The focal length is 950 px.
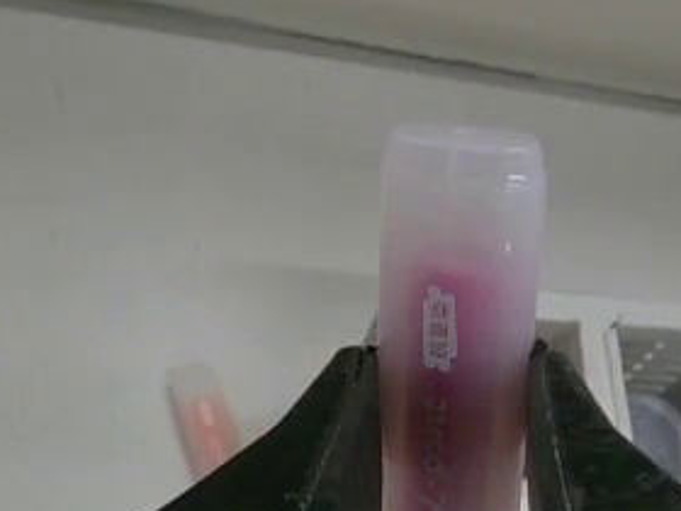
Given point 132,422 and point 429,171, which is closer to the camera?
point 429,171

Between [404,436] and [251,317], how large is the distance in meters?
0.400

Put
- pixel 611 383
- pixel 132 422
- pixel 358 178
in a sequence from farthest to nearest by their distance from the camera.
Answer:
pixel 358 178, pixel 132 422, pixel 611 383

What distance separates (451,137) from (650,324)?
0.325 m

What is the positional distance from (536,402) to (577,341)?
300mm

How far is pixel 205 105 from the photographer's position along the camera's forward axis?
1.991 ft

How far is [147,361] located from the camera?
514mm

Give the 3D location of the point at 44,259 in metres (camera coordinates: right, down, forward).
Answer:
(-0.153, 0.002, 0.534)

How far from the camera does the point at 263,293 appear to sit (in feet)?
1.792

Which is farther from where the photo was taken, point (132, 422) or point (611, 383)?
point (132, 422)

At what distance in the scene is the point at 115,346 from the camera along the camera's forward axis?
0.515 meters

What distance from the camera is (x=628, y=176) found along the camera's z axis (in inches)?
25.32

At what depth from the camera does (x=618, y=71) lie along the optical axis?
0.689 metres

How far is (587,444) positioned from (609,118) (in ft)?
1.991

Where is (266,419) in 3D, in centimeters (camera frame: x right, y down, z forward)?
(-3.7, 8.5, 50.6)

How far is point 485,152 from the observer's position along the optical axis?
5.05 inches

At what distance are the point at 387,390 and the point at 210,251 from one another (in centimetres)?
42.1

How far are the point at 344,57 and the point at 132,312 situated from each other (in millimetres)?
236

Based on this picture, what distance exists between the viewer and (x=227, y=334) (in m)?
0.530

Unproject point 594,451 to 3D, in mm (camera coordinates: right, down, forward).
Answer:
(26, 20, 96)

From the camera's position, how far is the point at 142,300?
532 mm

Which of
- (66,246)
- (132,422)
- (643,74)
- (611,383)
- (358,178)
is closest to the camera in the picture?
(611,383)

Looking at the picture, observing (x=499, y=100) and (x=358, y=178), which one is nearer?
(x=358, y=178)
